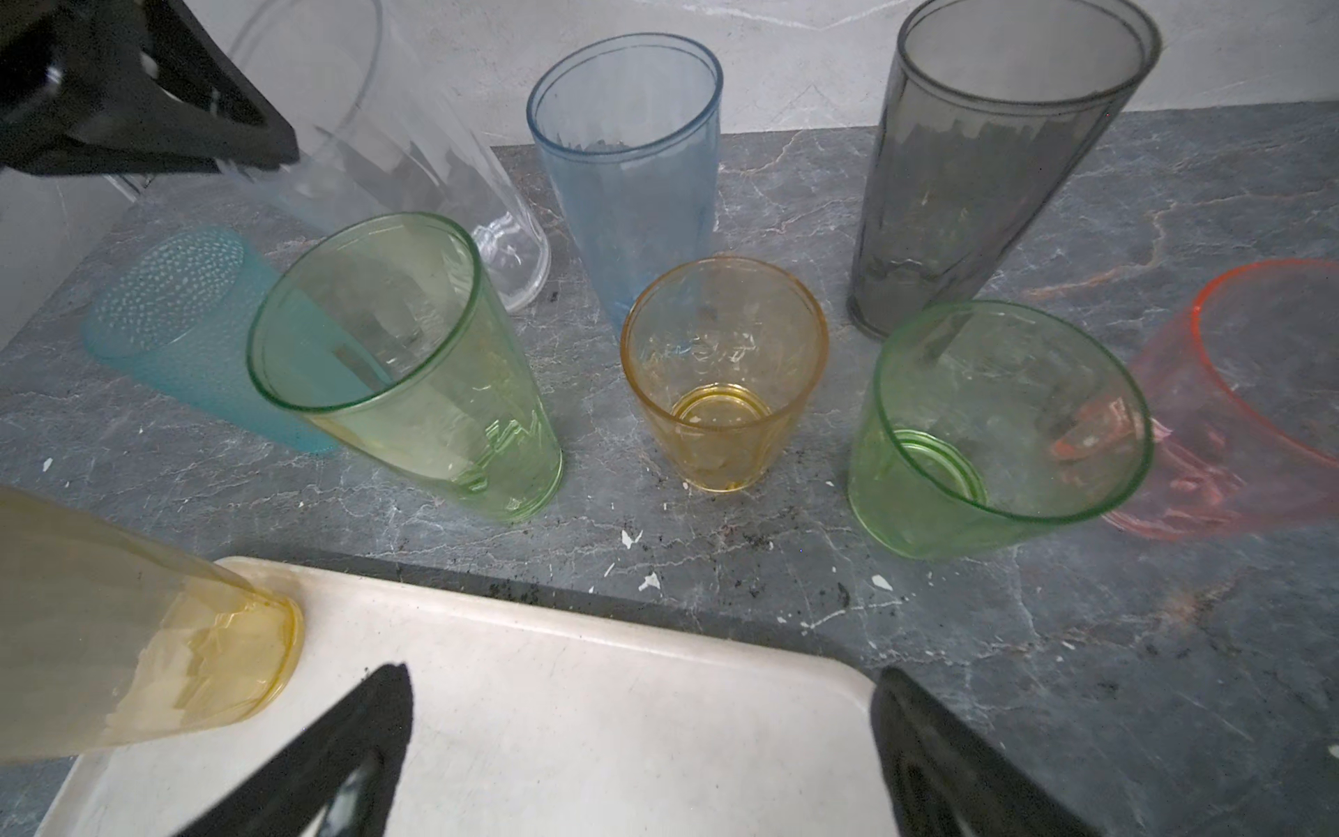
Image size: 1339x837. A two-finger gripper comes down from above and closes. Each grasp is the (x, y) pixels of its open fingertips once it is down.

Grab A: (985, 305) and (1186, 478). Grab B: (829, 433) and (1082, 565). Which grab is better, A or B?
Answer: B

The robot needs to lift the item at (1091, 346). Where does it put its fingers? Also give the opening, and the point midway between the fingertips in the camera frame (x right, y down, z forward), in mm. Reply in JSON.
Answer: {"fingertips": [[853, 372], [1018, 575]], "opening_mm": 90, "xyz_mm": [110, 15, 183]}

